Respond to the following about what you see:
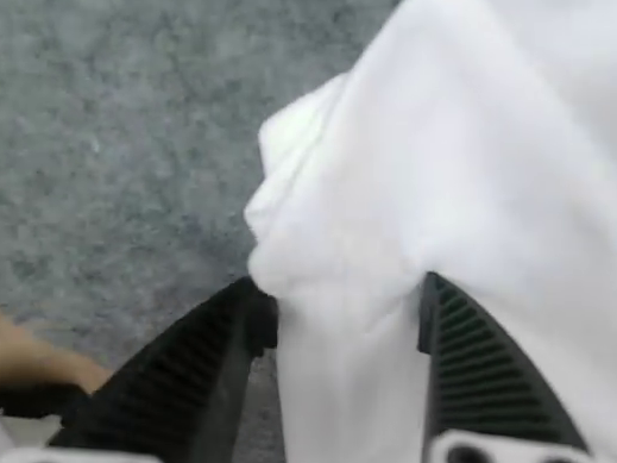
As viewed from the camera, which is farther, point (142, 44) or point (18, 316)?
point (18, 316)

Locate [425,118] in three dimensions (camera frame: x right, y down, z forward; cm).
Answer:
(2.2, -2.1, 10.2)

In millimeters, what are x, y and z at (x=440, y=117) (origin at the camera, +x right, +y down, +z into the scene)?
(25, -22, 102)

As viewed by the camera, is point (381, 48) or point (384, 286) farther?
point (384, 286)

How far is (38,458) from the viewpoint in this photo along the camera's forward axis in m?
0.076

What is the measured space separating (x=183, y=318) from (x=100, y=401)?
25 mm

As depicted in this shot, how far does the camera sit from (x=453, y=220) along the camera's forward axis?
0.112 m

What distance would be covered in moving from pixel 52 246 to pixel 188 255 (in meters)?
0.029

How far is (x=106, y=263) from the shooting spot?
0.379 feet

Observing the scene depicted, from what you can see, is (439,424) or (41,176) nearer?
(439,424)

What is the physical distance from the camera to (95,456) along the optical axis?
76 millimetres

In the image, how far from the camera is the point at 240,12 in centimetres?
9.0

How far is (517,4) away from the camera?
0.089m

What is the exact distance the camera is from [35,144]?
0.103 meters

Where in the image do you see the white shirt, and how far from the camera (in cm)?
(496, 148), 10.4 cm

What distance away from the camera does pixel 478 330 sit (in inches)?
4.07

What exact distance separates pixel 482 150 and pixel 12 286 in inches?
4.07

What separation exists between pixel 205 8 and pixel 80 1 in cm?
2.1
